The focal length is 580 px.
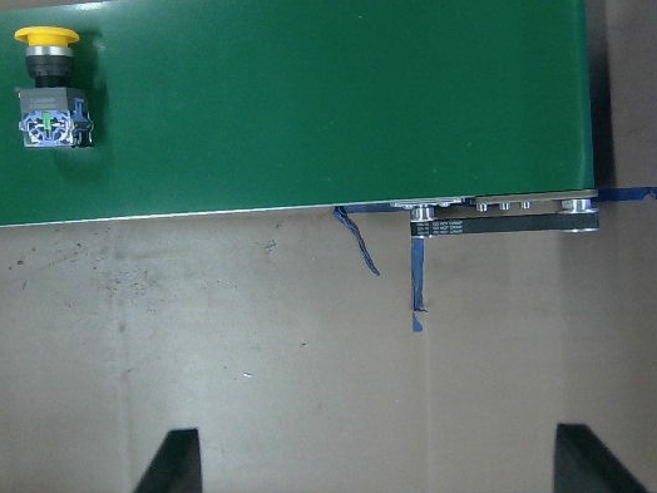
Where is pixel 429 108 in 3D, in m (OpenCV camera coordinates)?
(0.067, -0.091, 0.382)

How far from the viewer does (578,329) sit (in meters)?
0.46

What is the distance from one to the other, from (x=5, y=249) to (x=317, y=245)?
26.2 centimetres

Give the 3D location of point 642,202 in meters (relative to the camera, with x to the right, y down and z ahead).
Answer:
(0.241, -0.034, 0.445)

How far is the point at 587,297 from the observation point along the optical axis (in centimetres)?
45.3

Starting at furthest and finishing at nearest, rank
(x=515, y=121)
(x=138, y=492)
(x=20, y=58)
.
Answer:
(x=20, y=58) > (x=515, y=121) > (x=138, y=492)

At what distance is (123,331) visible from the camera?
1.592 feet

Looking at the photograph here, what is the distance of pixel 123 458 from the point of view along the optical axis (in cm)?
49.3

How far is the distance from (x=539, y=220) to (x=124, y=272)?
0.32 m

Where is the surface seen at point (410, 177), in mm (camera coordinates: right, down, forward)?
(54, -46, 385)

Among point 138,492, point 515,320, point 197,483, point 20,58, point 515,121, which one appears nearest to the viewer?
point 138,492

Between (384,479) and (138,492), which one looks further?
(384,479)

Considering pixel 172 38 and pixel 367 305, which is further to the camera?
pixel 367 305

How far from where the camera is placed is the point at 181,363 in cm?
48.3

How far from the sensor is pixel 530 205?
387mm

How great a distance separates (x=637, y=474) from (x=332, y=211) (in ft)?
1.04

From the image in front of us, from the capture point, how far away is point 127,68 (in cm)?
39.7

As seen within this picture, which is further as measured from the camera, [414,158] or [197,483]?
[414,158]

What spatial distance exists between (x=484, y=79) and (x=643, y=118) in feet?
0.50

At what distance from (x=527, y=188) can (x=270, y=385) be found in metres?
0.25

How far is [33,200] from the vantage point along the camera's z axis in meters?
0.41

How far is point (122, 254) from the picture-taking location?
481 mm

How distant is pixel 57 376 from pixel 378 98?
1.149 ft
